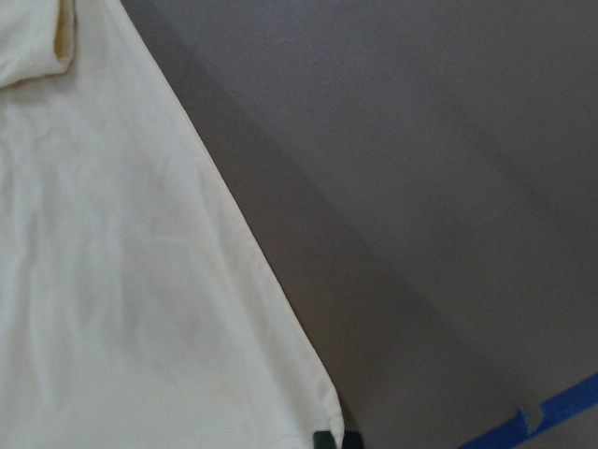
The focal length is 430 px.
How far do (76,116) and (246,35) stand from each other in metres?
0.10

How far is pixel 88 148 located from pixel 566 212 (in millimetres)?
227

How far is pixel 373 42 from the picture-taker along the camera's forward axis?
19.9cm

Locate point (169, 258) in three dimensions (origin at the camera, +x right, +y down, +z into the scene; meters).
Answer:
(-0.064, 0.017, 0.210)

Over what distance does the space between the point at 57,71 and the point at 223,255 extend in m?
0.14

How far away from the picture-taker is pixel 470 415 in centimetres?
18.1

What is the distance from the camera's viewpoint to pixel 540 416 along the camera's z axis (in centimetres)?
17.6

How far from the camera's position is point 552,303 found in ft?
0.58

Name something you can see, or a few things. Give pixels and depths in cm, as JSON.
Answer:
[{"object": "cloth", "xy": [121, 282], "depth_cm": 21.4}]

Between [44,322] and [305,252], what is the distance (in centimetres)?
13.8

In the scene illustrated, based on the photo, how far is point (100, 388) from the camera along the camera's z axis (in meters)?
0.21

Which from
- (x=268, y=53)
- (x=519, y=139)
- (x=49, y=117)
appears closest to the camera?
(x=519, y=139)

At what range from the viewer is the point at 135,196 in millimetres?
216

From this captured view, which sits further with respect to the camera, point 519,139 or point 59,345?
point 59,345

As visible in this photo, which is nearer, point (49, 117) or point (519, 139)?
point (519, 139)

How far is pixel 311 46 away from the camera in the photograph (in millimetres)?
205

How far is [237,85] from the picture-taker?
0.21 metres

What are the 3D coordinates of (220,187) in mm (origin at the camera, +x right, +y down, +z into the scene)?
(-38, -17, 208)
